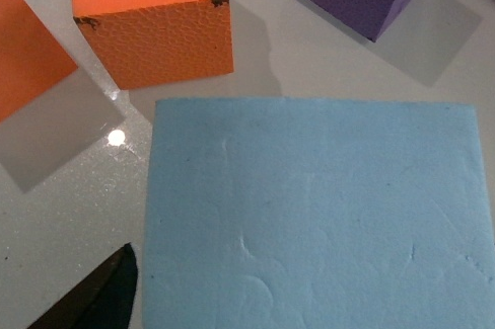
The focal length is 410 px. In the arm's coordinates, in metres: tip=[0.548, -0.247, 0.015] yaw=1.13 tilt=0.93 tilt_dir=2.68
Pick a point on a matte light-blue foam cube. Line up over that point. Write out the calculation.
Matte light-blue foam cube: at (315, 250)
Going straight down, the gripper lands at: (289, 240)
Error right in the image: about -0.001 m
Error up in the image: about -0.008 m
Image right, in the arm's axes = (cos(yaw), sin(yaw)) = (cos(1.13), sin(1.13)) = (0.427, 0.904)
Image up, in the arm's axes = (-sin(yaw), cos(yaw)) = (-0.904, 0.427)
Move = error right * image right + error up * image up = -0.001 * (0.427, 0.904) + (-0.008) * (-0.904, 0.427) = (0.007, -0.004) m
Goal = tip + move = (0.548, -0.247) + (0.007, -0.004) = (0.555, -0.251) m
Length of the move = sqrt(0.007^2 + (-0.004)^2) = 0.008 m
Lined up already (within 0.02 m)? 0.008 < 0.02, so yes
